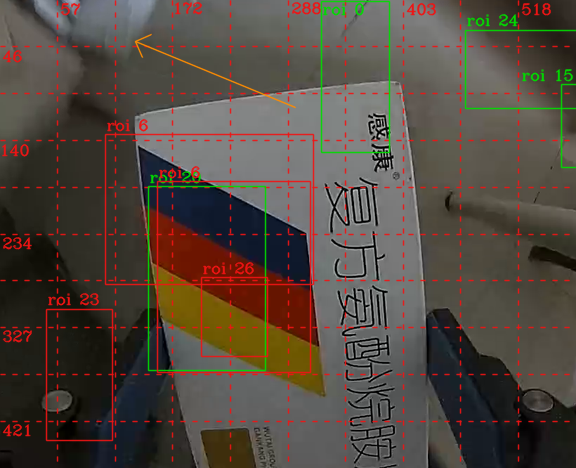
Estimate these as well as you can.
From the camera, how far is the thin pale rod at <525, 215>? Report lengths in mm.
Around 629 mm.
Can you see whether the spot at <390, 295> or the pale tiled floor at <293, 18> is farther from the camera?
The pale tiled floor at <293, 18>.
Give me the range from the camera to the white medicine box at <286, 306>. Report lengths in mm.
Around 117 mm.
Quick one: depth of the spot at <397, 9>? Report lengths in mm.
Around 777 mm.
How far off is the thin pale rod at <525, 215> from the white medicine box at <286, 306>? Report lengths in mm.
Around 643 mm.
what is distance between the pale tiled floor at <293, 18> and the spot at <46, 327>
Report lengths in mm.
Around 697 mm.
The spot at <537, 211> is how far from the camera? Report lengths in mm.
Around 600 mm.
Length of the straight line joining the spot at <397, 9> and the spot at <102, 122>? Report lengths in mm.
Around 628 mm.
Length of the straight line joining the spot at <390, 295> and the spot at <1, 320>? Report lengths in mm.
Around 563 mm.
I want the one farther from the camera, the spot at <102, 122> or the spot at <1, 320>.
The spot at <102, 122>.
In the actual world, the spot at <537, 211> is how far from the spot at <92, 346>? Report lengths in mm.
Around 762 mm.
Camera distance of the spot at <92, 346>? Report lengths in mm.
Around 663 mm.
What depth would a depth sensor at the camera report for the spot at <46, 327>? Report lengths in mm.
Around 573 mm.
